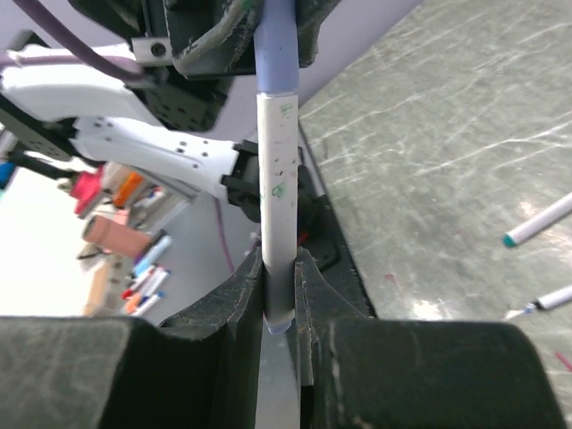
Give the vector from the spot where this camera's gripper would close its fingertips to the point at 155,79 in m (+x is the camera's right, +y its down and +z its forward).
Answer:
(-0.093, -0.114, 0.100)

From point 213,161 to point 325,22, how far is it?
37.0cm

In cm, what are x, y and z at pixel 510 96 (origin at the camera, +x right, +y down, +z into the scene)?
(25.3, -13.4, 40.3)

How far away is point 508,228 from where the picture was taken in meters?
0.34

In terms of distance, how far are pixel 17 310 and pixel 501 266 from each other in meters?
2.58

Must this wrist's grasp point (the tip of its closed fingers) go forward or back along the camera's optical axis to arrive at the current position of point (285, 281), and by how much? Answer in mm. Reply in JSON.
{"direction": "back", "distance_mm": 22}

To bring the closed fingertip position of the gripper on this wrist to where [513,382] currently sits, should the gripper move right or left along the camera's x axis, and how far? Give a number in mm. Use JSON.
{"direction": "right", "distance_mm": 24}

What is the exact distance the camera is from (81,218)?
1.30 metres

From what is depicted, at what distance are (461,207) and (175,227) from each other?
611 millimetres

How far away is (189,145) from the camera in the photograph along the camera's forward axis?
1.393ft

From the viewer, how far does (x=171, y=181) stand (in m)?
0.75

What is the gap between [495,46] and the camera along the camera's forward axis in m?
0.45

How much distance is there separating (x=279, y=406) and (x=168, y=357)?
1.399ft

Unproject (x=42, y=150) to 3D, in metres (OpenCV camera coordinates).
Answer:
(-0.301, -0.075, 0.417)

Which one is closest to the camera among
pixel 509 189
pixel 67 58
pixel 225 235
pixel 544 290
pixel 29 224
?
pixel 544 290

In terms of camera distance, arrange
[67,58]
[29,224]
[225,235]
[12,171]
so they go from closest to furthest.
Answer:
[67,58], [225,235], [29,224], [12,171]

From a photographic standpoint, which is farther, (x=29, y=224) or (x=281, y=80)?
(x=29, y=224)

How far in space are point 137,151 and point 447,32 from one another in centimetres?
47.1

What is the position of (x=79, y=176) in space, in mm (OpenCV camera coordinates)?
(-778, -132, 1267)

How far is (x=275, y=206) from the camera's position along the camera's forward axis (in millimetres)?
114

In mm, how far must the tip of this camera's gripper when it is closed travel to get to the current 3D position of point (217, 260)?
502

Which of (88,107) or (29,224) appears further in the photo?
(29,224)

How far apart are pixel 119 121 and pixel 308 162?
0.957 feet

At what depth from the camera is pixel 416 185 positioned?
0.43 meters

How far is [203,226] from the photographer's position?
0.71m

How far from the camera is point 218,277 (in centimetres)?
60.5

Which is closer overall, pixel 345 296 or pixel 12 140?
pixel 345 296
